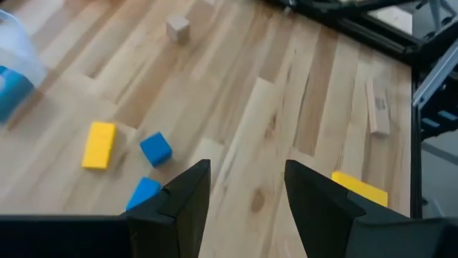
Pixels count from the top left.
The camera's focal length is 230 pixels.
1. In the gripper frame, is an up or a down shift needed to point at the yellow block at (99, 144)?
Down
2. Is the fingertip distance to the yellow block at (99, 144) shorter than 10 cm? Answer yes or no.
No
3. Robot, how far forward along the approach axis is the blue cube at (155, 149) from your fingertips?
0.172 m
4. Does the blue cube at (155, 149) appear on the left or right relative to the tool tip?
Left
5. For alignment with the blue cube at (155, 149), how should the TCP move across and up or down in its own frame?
Left by 0.106 m, then down by 0.067 m
